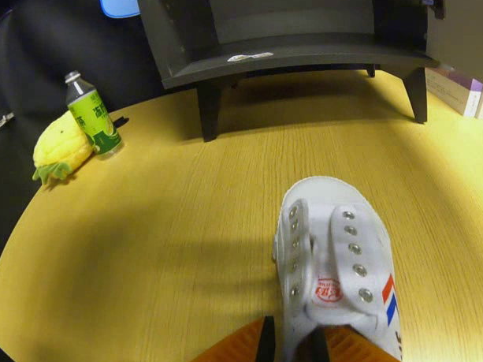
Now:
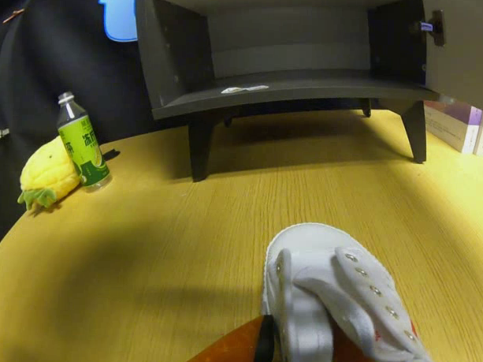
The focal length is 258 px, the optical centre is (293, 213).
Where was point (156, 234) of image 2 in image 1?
[173, 193]
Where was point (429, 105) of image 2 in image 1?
[430, 70]
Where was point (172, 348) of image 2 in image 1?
[192, 295]
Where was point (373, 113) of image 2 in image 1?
[377, 73]
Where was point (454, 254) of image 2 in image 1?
[446, 211]
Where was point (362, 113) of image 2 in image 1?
[366, 74]
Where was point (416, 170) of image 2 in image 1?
[417, 130]
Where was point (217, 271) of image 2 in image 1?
[232, 224]
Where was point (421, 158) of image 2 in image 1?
[422, 119]
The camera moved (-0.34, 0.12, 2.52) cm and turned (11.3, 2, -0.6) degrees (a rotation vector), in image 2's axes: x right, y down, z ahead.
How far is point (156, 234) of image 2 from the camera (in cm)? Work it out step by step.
Match in image 1: (173, 193)
Lens distortion: too large to triangulate
Depth ~ 26.1 cm
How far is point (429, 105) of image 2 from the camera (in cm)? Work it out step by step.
Match in image 1: (430, 70)
Lens distortion: too large to triangulate
Depth ~ 40.6 cm
